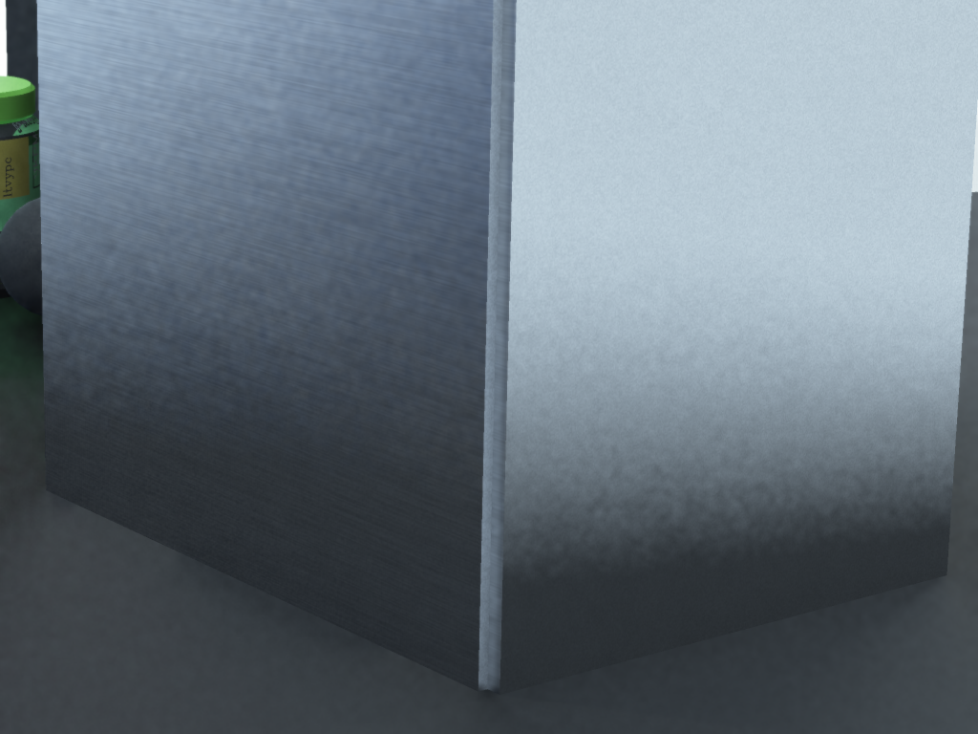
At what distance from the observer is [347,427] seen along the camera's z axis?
0.851 metres

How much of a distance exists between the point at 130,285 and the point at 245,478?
0.087 m

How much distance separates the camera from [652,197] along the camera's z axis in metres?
0.813

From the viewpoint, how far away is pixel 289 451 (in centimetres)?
87.8

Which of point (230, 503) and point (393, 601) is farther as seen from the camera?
point (230, 503)

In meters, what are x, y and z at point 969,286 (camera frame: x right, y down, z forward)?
(0.241, -0.041, 1.386)

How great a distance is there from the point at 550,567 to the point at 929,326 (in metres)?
0.168

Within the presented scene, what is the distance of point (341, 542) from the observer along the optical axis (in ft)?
2.829

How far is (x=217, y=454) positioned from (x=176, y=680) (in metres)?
0.112

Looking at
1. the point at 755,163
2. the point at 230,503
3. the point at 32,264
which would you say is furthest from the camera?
the point at 32,264

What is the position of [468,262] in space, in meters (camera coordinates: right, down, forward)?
(-0.006, -0.030, 0.792)

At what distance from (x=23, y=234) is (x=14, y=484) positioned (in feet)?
0.841

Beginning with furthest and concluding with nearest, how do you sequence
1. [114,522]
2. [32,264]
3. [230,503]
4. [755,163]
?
[32,264] → [114,522] → [230,503] → [755,163]

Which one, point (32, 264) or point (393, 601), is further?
point (32, 264)

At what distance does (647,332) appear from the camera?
0.822m

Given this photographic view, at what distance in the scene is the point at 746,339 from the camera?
850 mm

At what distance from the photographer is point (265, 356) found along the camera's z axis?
882 mm

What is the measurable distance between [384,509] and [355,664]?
48mm

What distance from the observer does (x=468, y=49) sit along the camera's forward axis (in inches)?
30.68

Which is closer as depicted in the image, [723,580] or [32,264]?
[723,580]

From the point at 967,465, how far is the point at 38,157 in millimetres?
490

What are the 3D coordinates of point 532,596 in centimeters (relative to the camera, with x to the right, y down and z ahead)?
(1.3, 6.8, 81.5)

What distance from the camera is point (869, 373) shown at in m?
0.888
